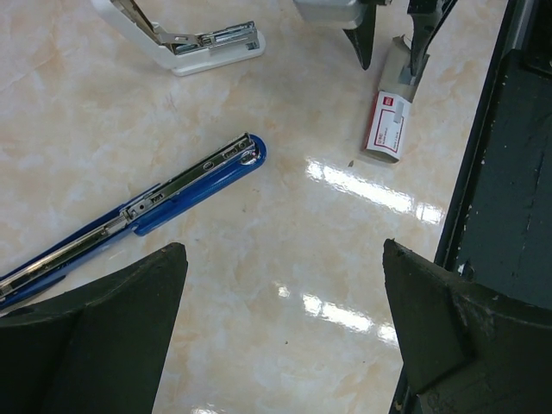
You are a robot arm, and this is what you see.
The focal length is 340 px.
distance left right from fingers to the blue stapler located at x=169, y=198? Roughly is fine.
10 centimeters to the left
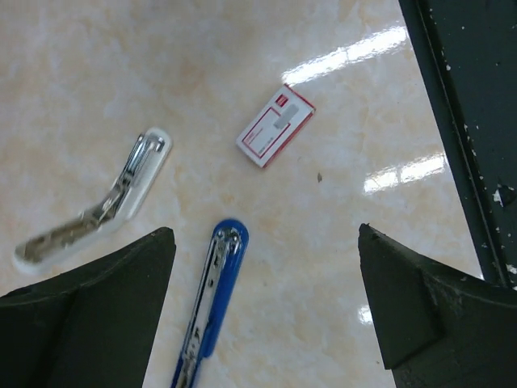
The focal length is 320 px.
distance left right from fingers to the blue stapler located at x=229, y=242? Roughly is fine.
3 centimeters to the left
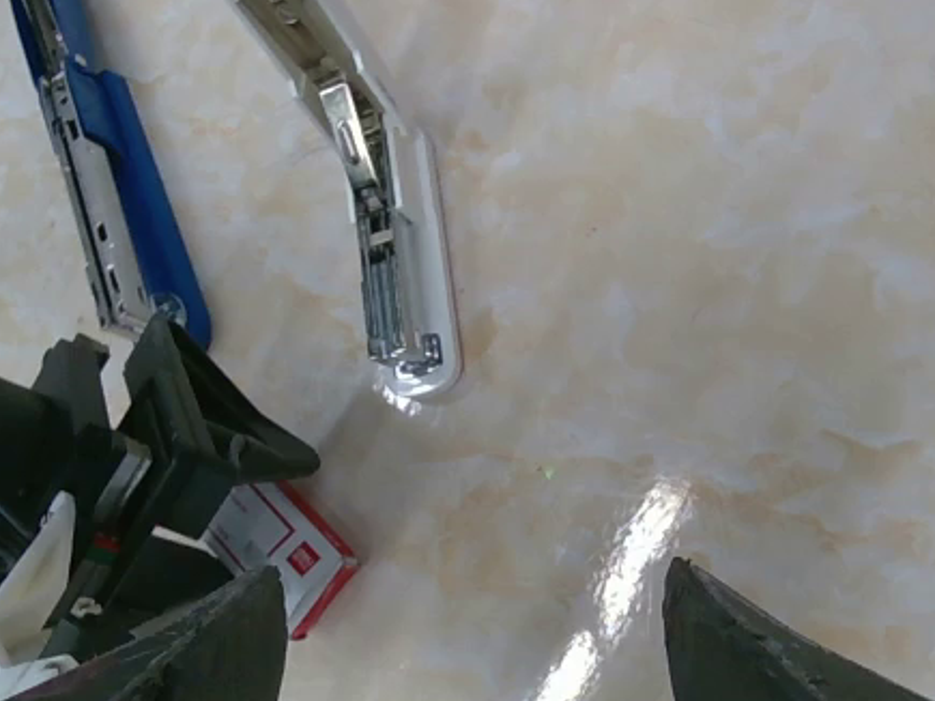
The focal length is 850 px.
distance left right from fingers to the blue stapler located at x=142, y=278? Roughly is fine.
15 centimeters to the left
